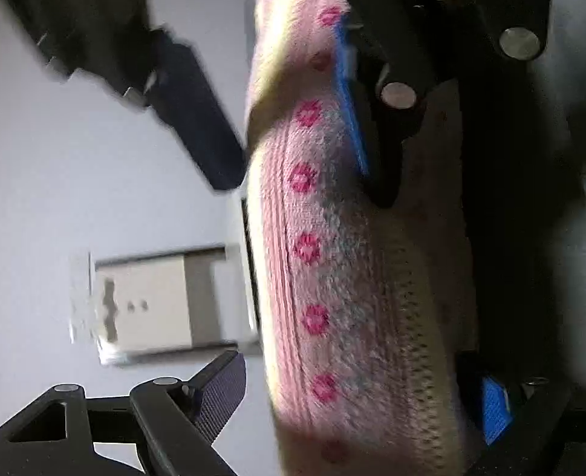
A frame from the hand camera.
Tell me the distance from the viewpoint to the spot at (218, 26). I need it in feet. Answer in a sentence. The spot at (218, 26) sits about 6.7 ft away.
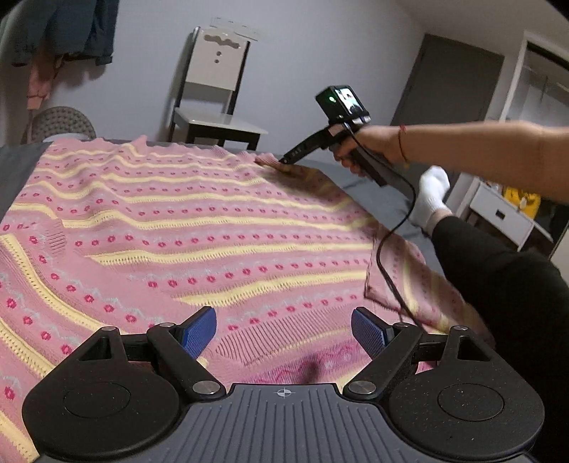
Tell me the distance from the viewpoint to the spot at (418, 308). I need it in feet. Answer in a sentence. The spot at (418, 308) sits about 0.8 ft away.
